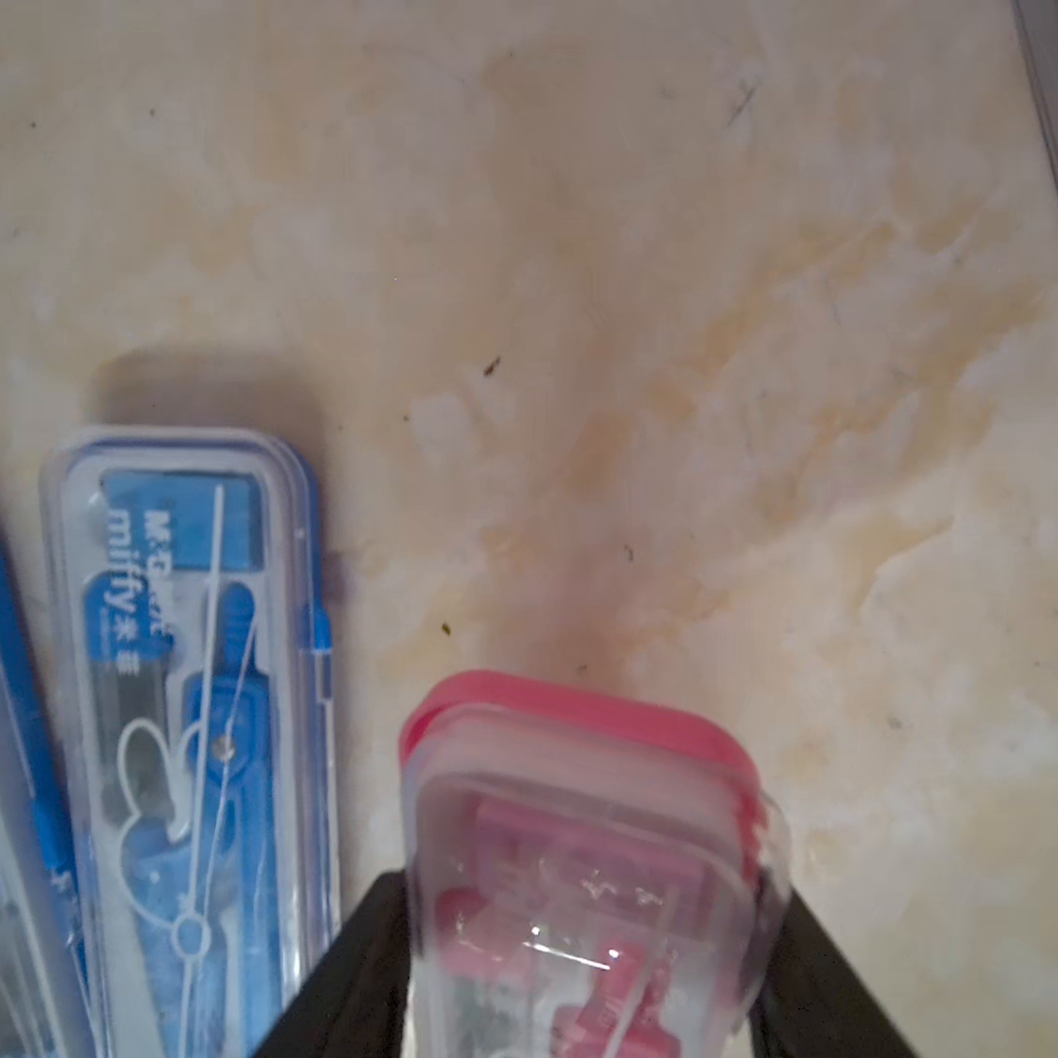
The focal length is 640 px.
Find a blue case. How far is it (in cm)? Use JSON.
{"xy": [181, 512], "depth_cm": 12.5}
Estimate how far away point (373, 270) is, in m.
0.134
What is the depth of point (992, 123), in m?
0.133
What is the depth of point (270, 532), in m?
0.127
